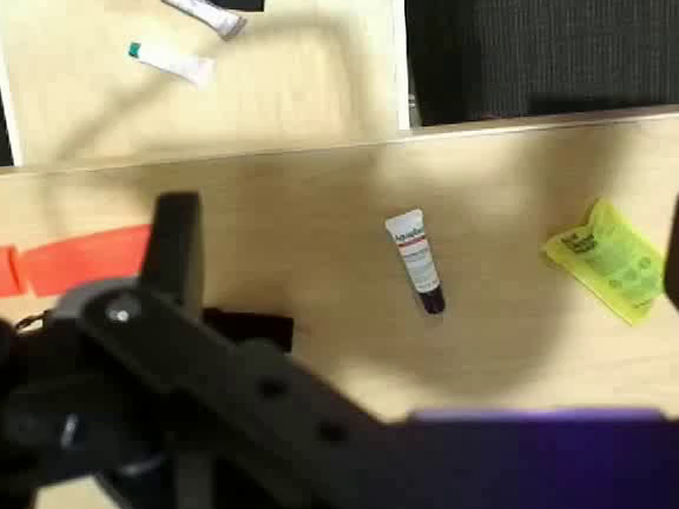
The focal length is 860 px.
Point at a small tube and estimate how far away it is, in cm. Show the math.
Position in the image: (407, 225)
Edges: (402, 214), (434, 313)
Apparent size = sqrt((434 - 402)^2 + (313 - 214)^2) = 104 px
Actual size ≈ 8.2 cm
Depth = focal length * actual size / apparent size = 860 * 8.2 / 104 = 67.8 cm
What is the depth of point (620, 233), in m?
0.644
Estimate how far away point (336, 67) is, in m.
0.713
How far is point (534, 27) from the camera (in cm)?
137.5
